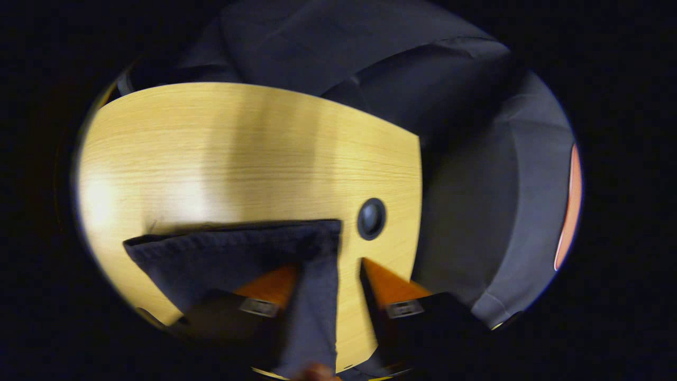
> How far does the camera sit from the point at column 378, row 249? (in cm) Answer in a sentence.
The point at column 378, row 249 appears at a camera distance of 21.4 cm.
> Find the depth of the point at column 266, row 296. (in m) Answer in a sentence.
Seen from the camera, the point at column 266, row 296 lies at a depth of 0.071 m.
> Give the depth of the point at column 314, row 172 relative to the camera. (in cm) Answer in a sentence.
Seen from the camera, the point at column 314, row 172 lies at a depth of 15.0 cm.
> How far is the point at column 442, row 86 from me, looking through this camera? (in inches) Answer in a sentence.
From the viewpoint of this photo, the point at column 442, row 86 is 9.0 in away.
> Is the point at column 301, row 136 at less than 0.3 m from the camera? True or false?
true
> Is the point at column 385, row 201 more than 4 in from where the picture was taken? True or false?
true
